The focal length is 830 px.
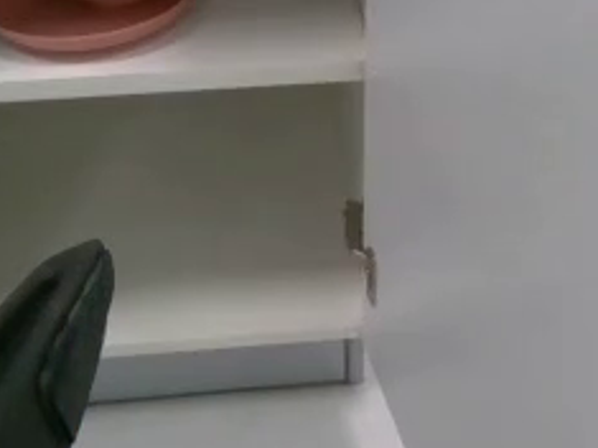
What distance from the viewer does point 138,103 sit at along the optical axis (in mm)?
1099

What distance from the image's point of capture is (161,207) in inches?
38.13

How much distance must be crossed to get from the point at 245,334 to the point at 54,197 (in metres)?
0.31

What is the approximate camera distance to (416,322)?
0.62 metres

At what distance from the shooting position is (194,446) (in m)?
0.87

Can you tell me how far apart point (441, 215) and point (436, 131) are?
52 mm

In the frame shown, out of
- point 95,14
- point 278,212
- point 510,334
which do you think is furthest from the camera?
point 278,212

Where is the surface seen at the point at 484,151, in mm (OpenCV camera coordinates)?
(93, -35, 415)

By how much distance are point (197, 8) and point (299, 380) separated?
0.41 m

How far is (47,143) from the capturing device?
3.468ft

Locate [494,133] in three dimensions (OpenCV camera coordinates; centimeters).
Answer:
(9.4, -4.3, 39.9)

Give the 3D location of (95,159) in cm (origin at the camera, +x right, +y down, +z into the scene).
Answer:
(-24.1, -7.4, 103.2)

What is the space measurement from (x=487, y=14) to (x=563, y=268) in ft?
0.42

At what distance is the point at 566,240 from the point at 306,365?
1.994 ft

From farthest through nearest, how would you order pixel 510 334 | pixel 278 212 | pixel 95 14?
pixel 278 212 → pixel 95 14 → pixel 510 334

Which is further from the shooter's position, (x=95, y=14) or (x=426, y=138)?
(x=95, y=14)

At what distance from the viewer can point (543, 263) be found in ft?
1.18

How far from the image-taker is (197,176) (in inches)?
39.34

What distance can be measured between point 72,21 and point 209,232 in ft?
1.02

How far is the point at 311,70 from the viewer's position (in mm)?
658

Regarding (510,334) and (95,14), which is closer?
(510,334)

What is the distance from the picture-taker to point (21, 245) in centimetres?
93.7
